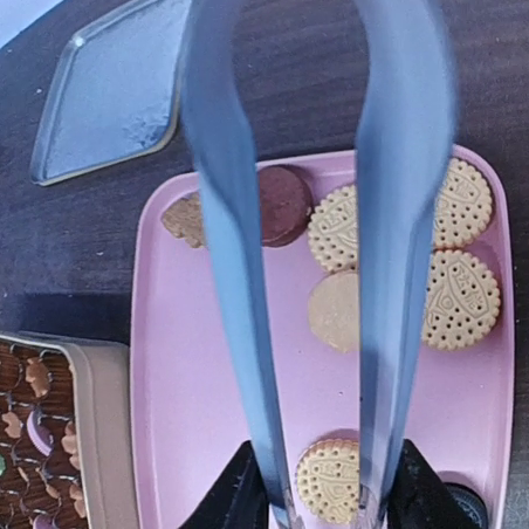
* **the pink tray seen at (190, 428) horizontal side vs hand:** Left
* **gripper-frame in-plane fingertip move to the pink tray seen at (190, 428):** 3.3 inches to the left, then 4.1 inches down
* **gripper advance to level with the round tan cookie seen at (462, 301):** 3.5 inches
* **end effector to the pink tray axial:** 3.6 inches
